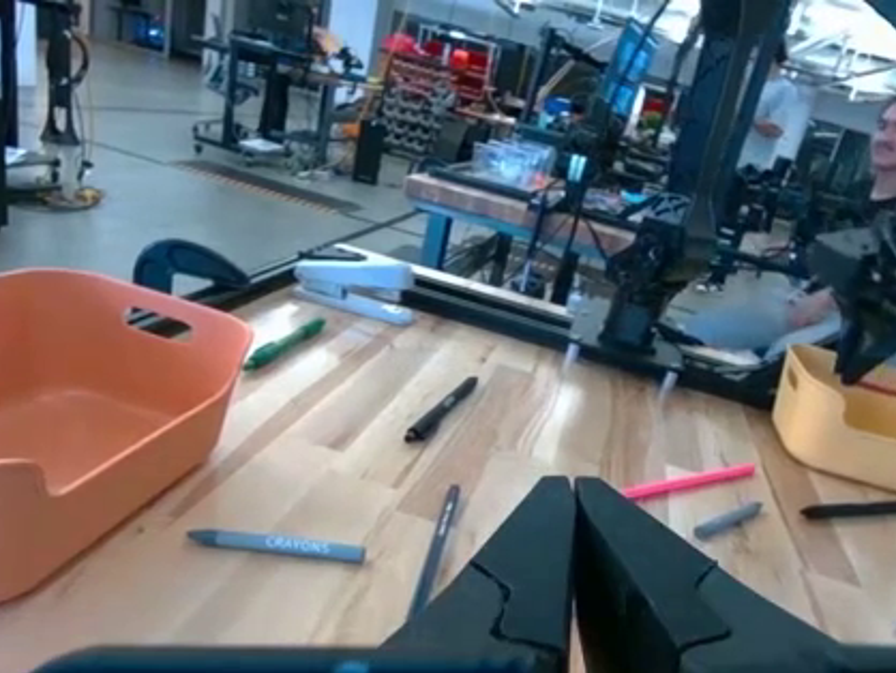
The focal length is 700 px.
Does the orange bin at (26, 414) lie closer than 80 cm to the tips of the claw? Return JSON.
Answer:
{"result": true}
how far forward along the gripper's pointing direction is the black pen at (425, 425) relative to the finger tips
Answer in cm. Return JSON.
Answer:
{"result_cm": 37.6}
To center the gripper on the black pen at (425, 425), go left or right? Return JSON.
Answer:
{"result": "left"}
